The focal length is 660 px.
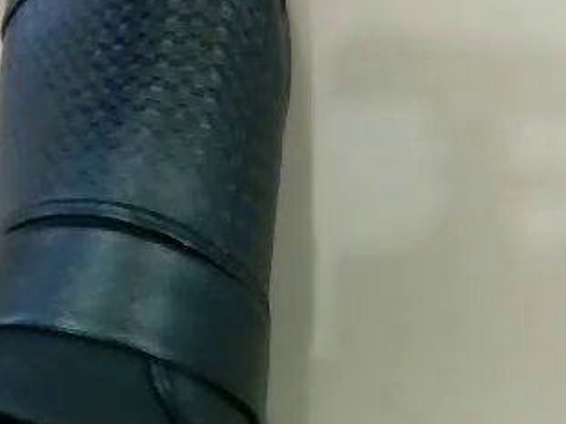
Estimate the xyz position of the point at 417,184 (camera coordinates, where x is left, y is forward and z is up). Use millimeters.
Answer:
(-40, 192, 9)

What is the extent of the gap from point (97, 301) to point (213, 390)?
0.087 ft

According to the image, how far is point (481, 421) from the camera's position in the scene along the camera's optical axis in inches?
7.83

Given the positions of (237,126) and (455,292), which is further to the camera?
(455,292)

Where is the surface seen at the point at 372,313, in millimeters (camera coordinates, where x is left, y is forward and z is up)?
(-28, 200, -31)

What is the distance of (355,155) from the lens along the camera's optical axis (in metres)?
0.194

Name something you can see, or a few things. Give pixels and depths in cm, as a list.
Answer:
- shoe (141,168): 12.3 cm

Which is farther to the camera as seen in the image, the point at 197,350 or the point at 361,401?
the point at 361,401

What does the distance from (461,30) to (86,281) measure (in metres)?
0.130

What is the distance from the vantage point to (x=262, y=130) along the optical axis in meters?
0.142

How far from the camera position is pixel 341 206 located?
19.7 cm

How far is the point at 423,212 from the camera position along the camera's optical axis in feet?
0.633

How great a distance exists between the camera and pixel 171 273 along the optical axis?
117 mm

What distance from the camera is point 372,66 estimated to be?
189 millimetres

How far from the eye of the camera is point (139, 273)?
11.4 centimetres

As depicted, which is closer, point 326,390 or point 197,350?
point 197,350

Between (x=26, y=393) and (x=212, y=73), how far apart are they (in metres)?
0.073

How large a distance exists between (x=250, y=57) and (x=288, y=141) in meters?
0.058
